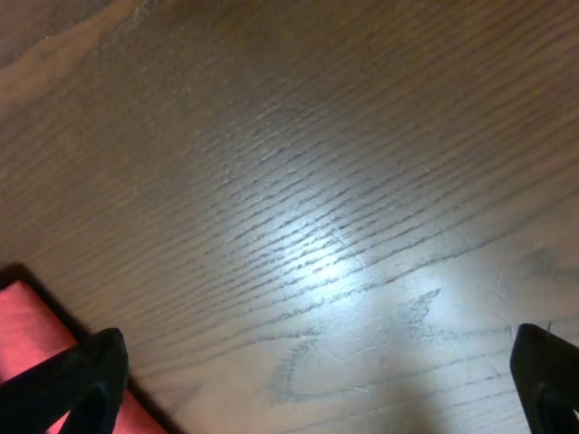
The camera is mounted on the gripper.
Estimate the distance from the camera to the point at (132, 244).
Maybe 0.214 m.
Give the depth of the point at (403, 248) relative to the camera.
0.197 m, roughly.
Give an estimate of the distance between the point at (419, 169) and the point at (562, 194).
Estimated: 0.070 m.
